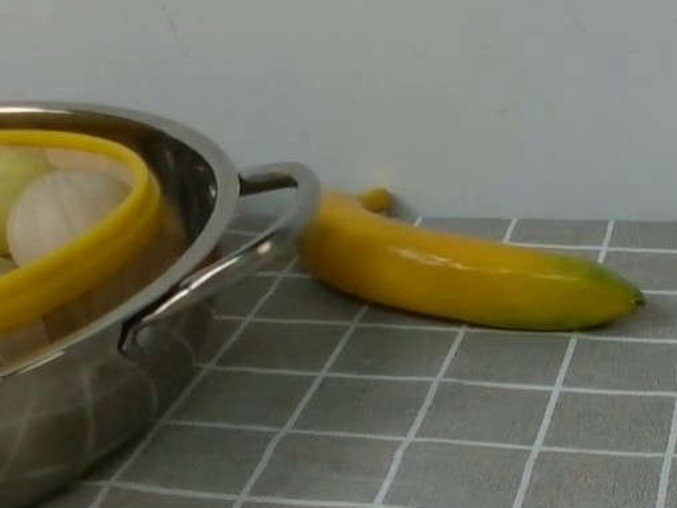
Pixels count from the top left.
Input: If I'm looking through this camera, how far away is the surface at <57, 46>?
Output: around 64.9 cm
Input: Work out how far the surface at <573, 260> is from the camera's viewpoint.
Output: around 49.5 cm
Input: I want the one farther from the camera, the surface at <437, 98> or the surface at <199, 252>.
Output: the surface at <437, 98>
